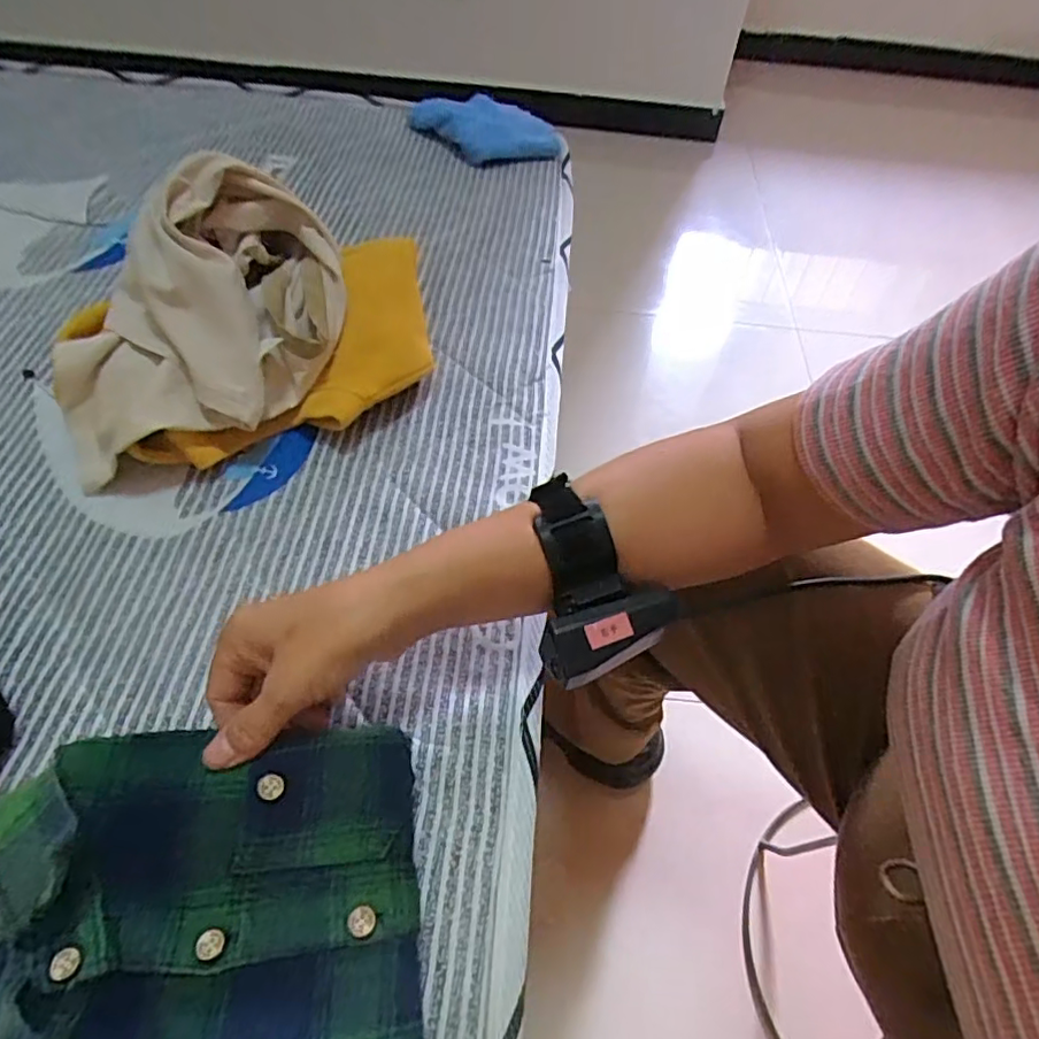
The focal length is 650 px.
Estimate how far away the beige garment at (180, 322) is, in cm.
44.2
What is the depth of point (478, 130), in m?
0.752
